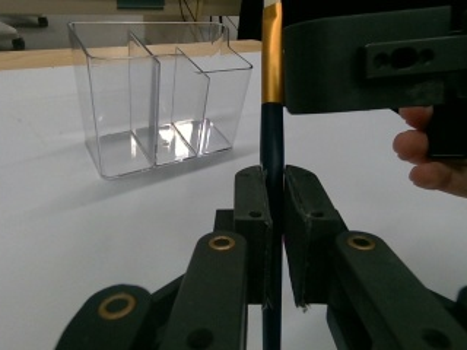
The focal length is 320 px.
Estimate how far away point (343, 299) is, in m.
0.071
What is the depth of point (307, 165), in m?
0.322
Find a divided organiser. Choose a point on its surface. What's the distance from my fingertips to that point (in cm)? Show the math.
Where the fingertips would meet: at (268, 196), depth ≈ 11.4 cm
Divided organiser: at (162, 73), depth ≈ 21.7 cm
Ahead = object depth − fingertip depth = 21.7 − 11.4 = 10.3 cm
Right of the fingertips ≈ -6.3 cm
Down from the fingertips ≈ -7.7 cm
Distance = √(ahead² + right² + down²) = √(10.3² + (-6.3)² + (-7.7)²) = 14.3 cm
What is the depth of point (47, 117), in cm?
29.6
